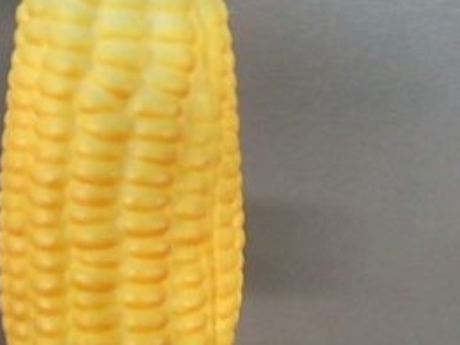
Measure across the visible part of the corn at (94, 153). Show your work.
Real size ≈ 4.0 cm
Edge pixels: (2, 153), (238, 153)
Size in the image = 238 - 2 = 236 px
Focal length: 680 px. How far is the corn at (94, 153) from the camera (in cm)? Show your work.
Distance = focal length · real size / size in the image = 680 · 4.0 / 236 = 11.5 cm
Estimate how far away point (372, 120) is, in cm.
18.9
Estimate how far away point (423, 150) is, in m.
0.19
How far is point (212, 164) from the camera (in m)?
0.11
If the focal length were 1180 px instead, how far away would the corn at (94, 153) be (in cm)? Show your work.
Distance = focal length · real size / size in the image = 1180 · 4.0 / 236 = 20.0 cm
